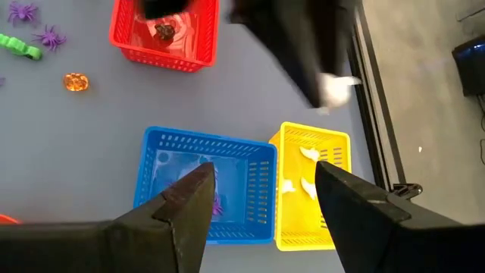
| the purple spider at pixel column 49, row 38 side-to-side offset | 22.8 centimeters to the left |
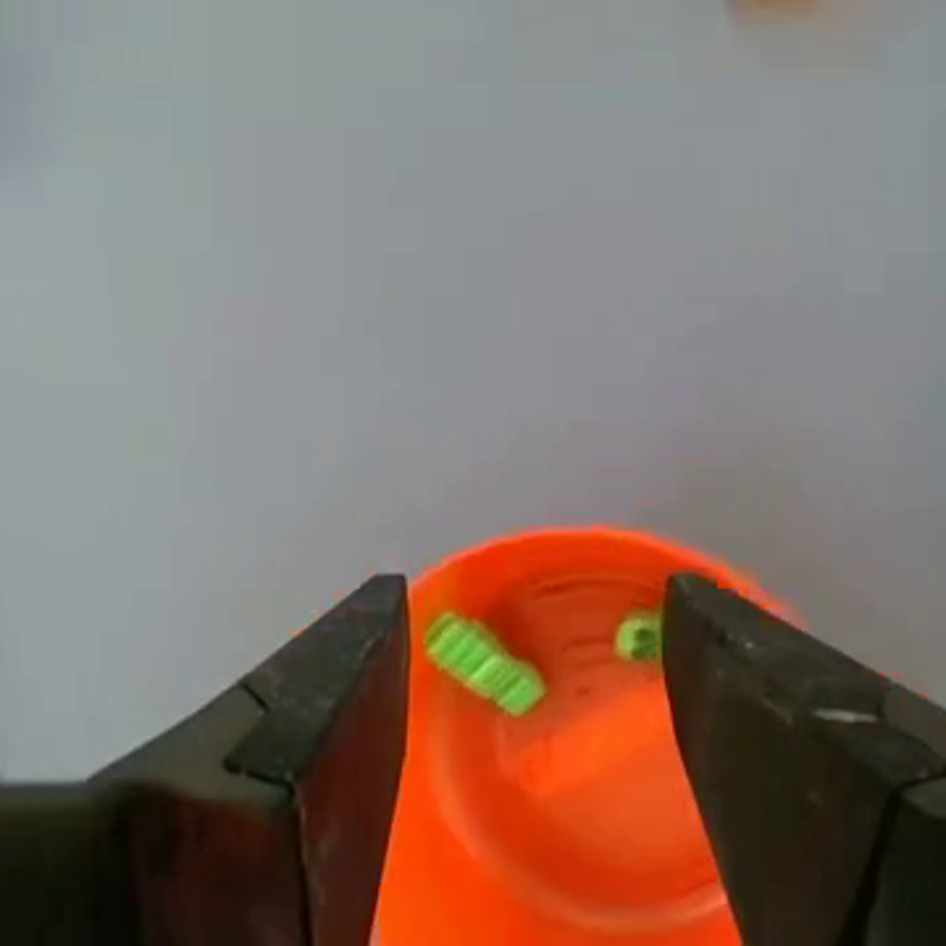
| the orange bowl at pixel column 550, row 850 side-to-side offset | 1.3 centimeters to the right |
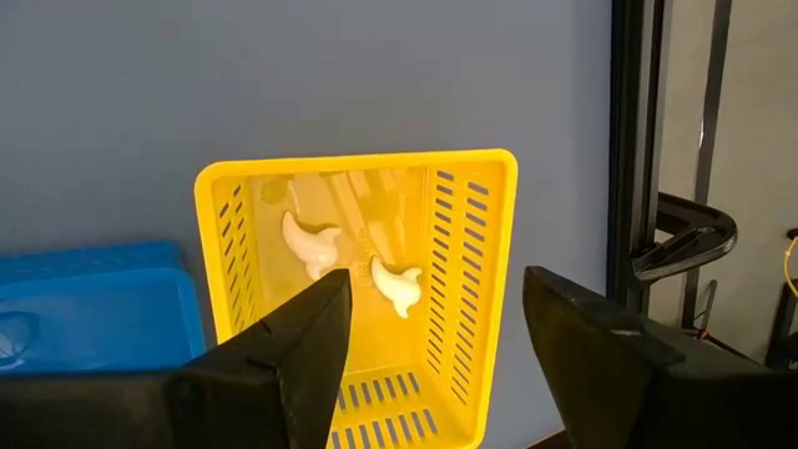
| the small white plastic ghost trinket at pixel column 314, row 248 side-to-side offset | 4.9 centimeters to the left |
